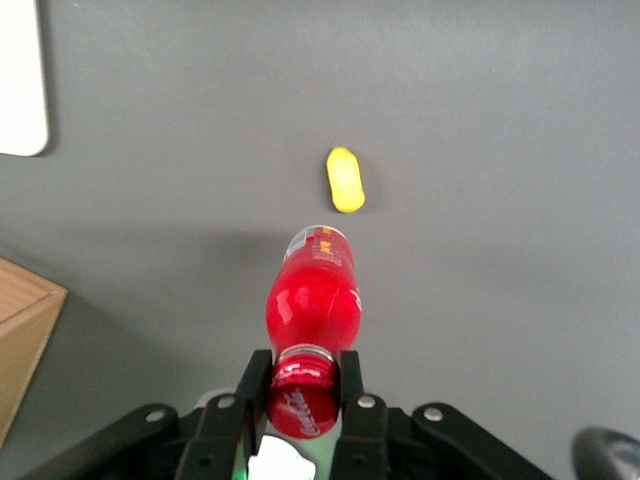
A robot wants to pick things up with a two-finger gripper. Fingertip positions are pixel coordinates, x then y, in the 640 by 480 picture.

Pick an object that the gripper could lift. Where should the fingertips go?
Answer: [[322, 182], [366, 175]]

